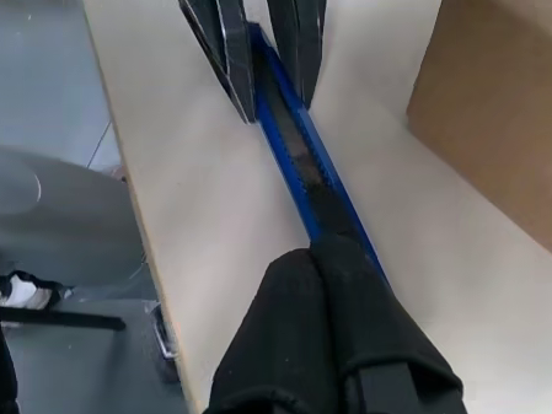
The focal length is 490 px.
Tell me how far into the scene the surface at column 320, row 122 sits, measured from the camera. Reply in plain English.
Estimated at 15.6 cm.

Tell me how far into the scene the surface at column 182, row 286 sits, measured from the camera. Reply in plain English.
Estimated at 13.7 cm.

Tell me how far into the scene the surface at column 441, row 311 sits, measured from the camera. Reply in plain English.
Estimated at 12.4 cm.

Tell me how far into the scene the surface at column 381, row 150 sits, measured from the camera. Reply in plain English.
Estimated at 14.9 cm.

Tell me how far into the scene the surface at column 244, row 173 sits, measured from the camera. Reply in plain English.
Estimated at 15.2 cm.

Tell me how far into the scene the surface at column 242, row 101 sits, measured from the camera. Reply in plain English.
Estimated at 14.4 cm.

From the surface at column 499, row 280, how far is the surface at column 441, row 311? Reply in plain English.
Estimated: 1.8 cm.

